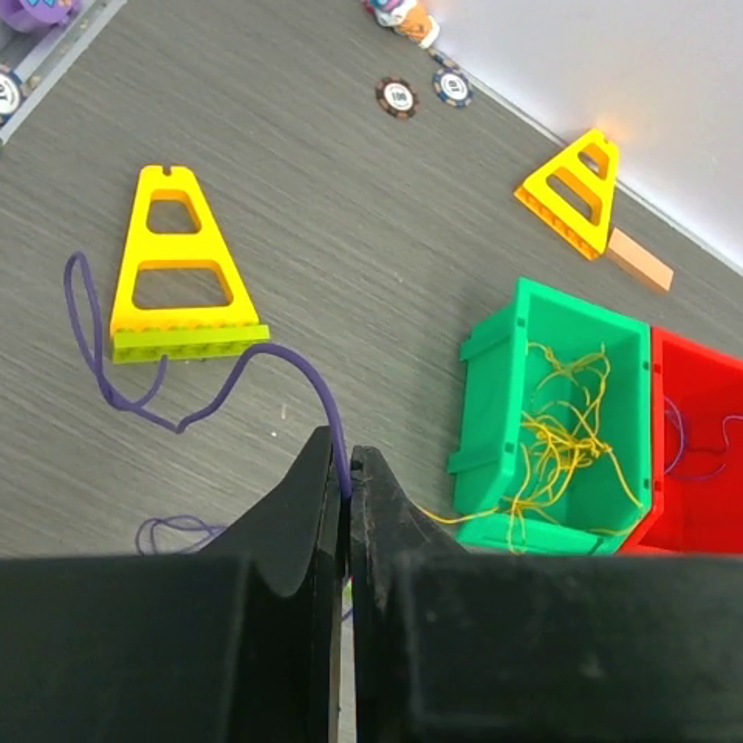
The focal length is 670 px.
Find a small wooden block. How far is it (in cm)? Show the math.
Pixel: (636, 262)
Edges: (608, 240), (669, 285)
Apparent size = √((669 - 608)² + (285 - 240)²) = 76 px
Actual size ≈ 7.4 cm
Distance = focal length · actual size / apparent size = 670 · 7.4 / 76 = 65.2 cm
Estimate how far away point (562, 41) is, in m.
0.576
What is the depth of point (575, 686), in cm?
3.1
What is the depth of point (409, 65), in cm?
59.3
